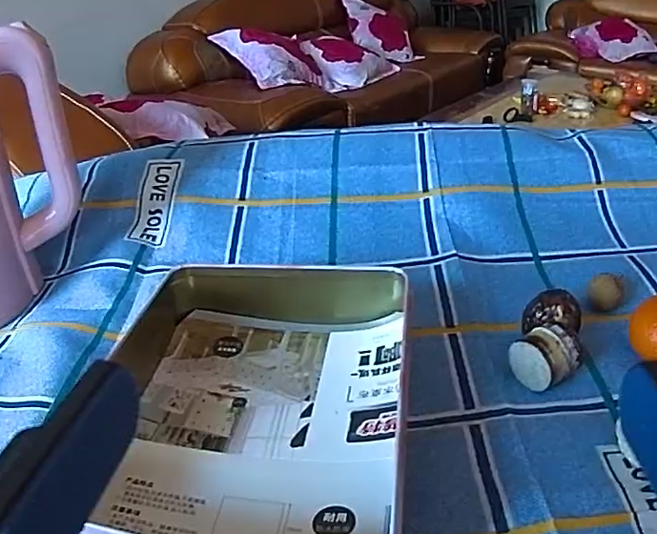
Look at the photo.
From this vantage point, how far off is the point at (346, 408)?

30.9 cm

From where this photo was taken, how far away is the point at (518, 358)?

31.0 cm

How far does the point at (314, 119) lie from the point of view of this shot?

218.5 cm

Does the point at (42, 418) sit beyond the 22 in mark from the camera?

no

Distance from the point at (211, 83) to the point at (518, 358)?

227.6 cm

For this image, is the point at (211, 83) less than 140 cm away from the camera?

no

